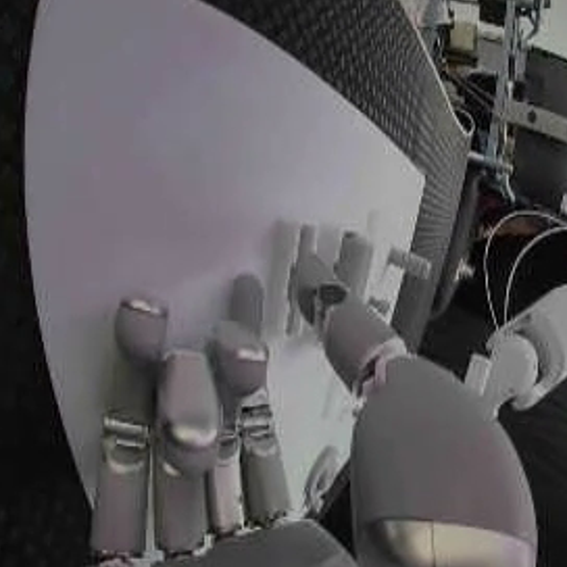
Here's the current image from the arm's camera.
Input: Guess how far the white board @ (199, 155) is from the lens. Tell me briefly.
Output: I'd estimate 10.6 cm.
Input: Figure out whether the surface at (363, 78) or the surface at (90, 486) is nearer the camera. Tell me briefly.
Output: Closer: the surface at (90, 486)
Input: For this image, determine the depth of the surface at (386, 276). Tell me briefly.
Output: About 30.2 cm from the camera.
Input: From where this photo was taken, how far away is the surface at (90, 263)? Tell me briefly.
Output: 8.3 cm, roughly.
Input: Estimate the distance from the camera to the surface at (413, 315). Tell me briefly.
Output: Approximately 51.5 cm.
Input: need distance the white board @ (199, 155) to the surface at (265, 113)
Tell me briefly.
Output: Approximately 3.8 cm.
